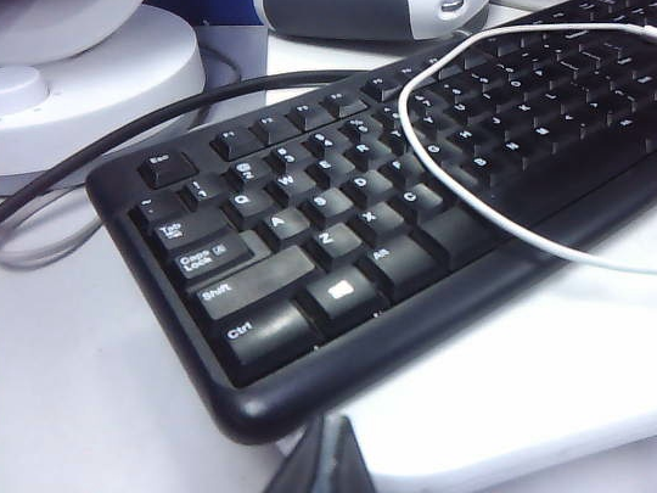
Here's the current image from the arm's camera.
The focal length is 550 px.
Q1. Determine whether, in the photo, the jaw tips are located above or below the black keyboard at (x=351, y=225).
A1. below

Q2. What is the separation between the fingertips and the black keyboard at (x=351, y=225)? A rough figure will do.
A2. 0.11 metres

